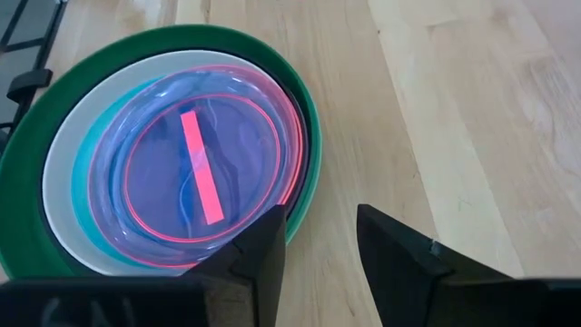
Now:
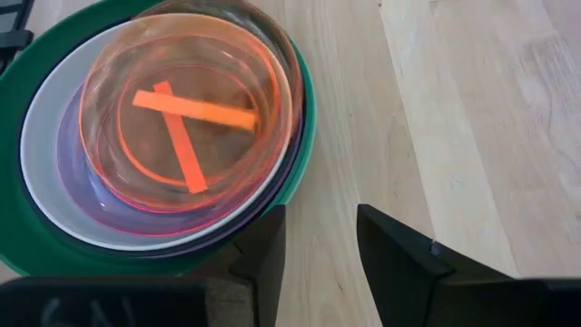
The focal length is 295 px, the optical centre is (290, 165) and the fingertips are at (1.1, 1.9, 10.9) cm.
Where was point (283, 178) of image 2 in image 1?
[292, 206]
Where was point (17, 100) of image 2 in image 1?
[39, 137]
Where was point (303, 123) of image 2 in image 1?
[309, 152]
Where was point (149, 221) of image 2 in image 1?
[164, 252]
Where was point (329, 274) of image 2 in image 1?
[341, 300]
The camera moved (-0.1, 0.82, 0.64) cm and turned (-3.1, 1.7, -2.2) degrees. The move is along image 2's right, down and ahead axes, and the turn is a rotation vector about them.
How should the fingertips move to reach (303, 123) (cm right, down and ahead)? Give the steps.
In image 1: (309, 152)
Lens distortion: small
Corrected for the turn = (309, 152) rotated by (3.1, -1.7, 2.2) degrees = (301, 137)
Parallax in y = 137 - 123 = 14 px
Pixels from centre = 137 - 165 = -28 px
Depth = (focal length * move down - pixels from centre * move ahead) / parallax = (295 * 0.82 - (-28) * 0.64) / 14 = (241.9 - (-17.92)) / 14 = 259.82 / 14 = 18.6 cm
Right of the camera = (x - centre x) * depth / focal length = (303 - 290) * 18.6 / 295 = 0.8 cm
Down from the camera = (y - centre y) * depth / focal length = (123 - 165) * 18.6 / 295 = -2.6 cm
From the fingertips = (right, down, depth) - fingertips = (0.8, -2.6, 18.6) - (1.1, 1.9, 10.9) = (-0.3, -4.5, 7.7) cm
Is that point where the fingertips would close? no
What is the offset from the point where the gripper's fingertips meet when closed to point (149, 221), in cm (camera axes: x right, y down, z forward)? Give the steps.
In image 1: (164, 252)
Lens distortion: small, but the shift is too small to rely on once the turn is undone
Estimated depth ~ 18.4 cm
Right of the camera = (x - centre x) * depth / focal length = (149 - 290) * 18.4 / 295 = -8.8 cm
Down from the camera = (y - centre y) * depth / focal length = (221 - 165) * 18.4 / 295 = 3.5 cm
From the fingertips = (right, down, depth) - fingertips = (-8.8, 3.5, 18.4) - (1.1, 1.9, 10.9) = (-9.9, 1.6, 7.5) cm
Is that point where the fingertips would close? no
